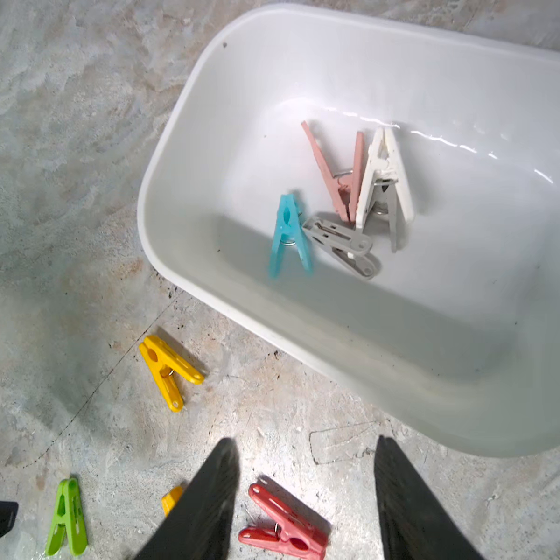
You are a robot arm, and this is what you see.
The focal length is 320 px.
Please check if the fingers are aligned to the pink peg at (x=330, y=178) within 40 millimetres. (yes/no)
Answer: No.
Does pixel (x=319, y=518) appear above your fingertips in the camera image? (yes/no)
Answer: No.
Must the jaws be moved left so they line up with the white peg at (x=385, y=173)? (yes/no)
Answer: No.
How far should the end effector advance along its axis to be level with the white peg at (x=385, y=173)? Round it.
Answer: 15 centimetres.
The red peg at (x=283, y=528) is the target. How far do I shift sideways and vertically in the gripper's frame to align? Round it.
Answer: 1 centimetre to the left, 13 centimetres down.
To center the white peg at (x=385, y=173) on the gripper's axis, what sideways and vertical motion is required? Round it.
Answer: 5 centimetres to the right, 5 centimetres up.
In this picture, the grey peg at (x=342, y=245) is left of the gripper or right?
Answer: Right.
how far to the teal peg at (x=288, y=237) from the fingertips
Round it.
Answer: 15 centimetres.
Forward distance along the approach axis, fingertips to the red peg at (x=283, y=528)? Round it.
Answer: 5 centimetres.
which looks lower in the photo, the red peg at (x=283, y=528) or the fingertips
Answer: In the photo, the red peg at (x=283, y=528) appears lower than the fingertips.
